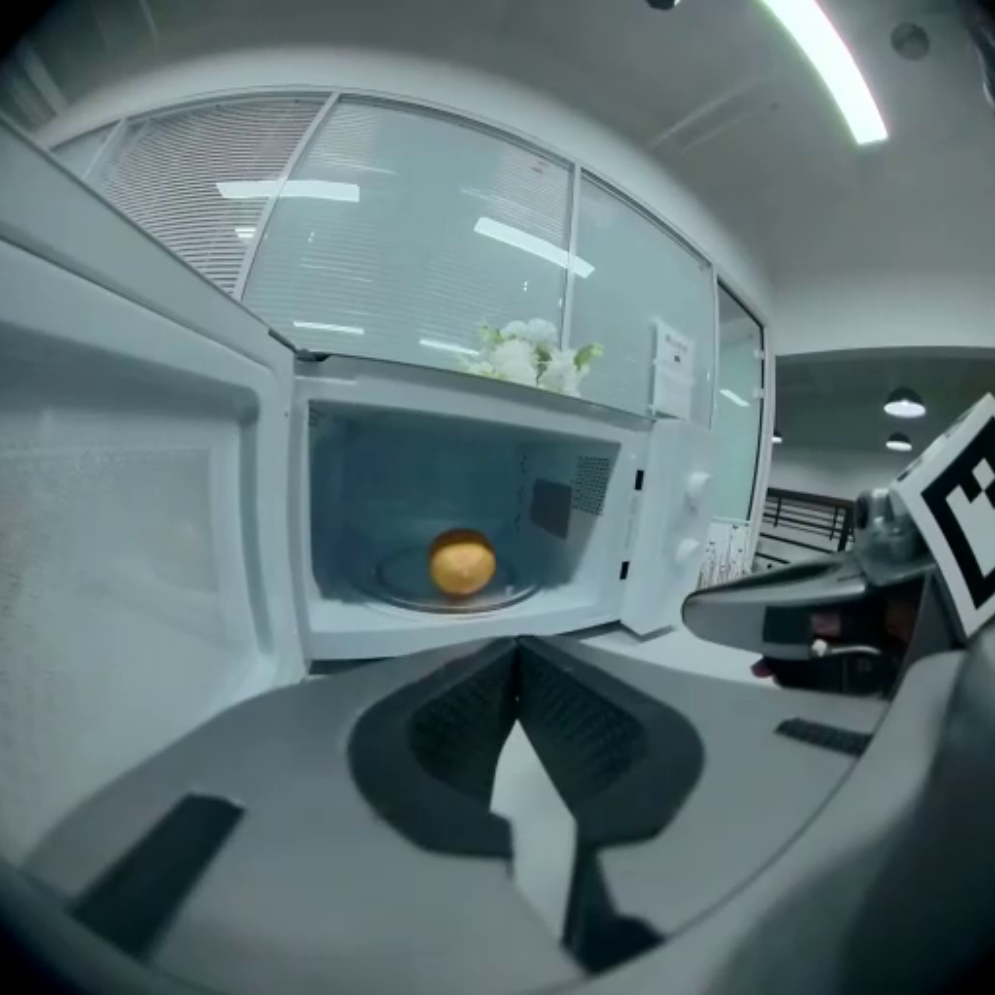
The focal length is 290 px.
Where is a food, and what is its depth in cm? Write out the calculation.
Location: (463, 566)
Edges: (428, 565), (496, 565)
Size in the image = 496 - 428 = 68 px
Real size: about 6.5 cm
Distance = focal length * real size / size in the image = 290 * 6.5 / 68 = 27.7 cm
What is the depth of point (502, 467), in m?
0.52
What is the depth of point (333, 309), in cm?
68.0
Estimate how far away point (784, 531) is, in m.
2.18
